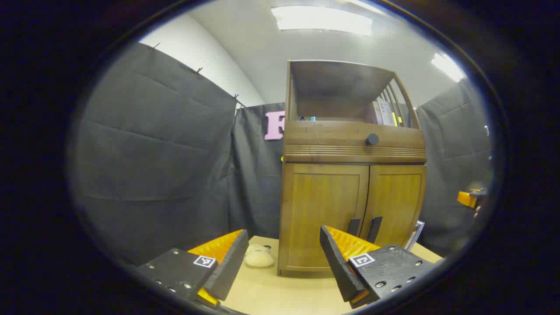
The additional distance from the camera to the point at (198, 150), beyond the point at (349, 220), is 0.562 meters.
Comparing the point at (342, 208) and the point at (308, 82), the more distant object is the point at (308, 82).
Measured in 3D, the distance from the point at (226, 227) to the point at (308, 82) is 1.416 meters.
